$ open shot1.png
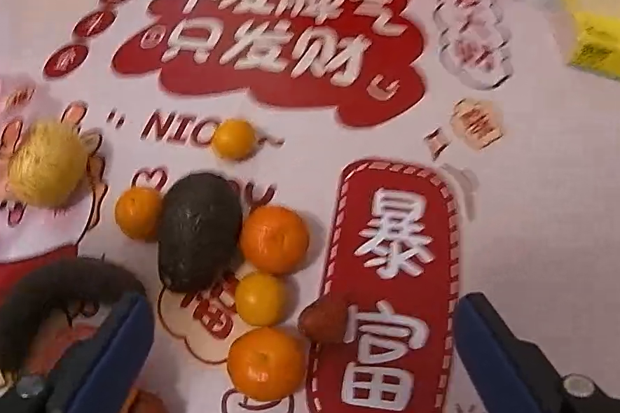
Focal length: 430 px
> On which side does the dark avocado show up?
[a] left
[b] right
[a]
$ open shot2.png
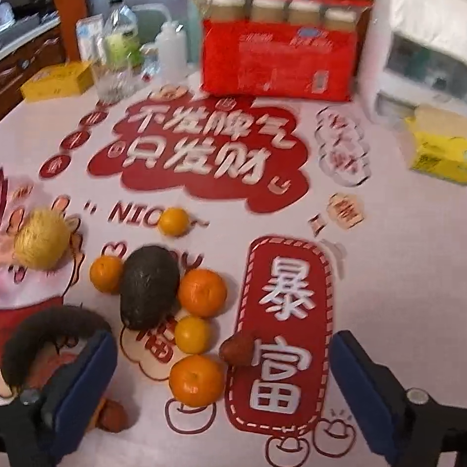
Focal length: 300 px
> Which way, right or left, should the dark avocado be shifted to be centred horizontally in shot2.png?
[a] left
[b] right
[b]
